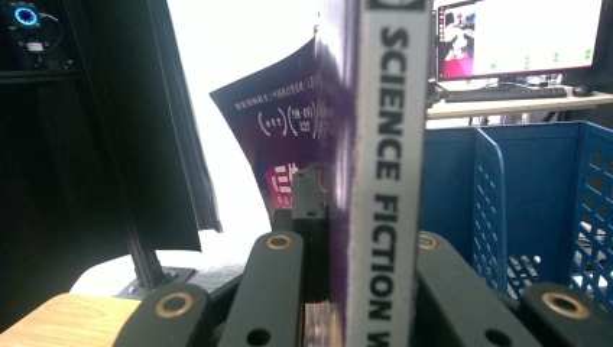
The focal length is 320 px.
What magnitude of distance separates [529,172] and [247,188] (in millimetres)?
1743

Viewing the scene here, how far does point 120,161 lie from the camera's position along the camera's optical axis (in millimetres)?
1400

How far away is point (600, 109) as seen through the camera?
128.9cm

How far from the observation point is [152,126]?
4.499 feet

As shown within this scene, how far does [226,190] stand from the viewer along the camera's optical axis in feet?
6.472

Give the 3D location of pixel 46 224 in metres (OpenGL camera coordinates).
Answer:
(-1.039, -0.208, -1.251)

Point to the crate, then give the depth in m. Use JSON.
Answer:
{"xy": [521, 195], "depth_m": 0.292}

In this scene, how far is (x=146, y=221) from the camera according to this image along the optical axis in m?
1.519

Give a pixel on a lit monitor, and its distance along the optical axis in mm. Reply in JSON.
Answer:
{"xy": [518, 36], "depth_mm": 1421}

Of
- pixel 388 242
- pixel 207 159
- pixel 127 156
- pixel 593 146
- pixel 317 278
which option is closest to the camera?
pixel 388 242

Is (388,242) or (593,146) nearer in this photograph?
(388,242)

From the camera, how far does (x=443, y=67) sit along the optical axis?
162.3 cm

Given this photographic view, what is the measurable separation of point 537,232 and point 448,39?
5.061 feet

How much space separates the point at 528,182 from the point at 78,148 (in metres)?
1.586

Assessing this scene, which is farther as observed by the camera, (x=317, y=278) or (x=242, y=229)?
(x=242, y=229)

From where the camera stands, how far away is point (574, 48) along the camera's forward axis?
1.324 m

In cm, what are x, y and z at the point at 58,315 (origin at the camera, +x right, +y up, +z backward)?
(-41.9, -24.2, -52.9)

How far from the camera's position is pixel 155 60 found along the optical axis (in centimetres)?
128.3

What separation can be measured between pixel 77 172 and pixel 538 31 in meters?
2.105
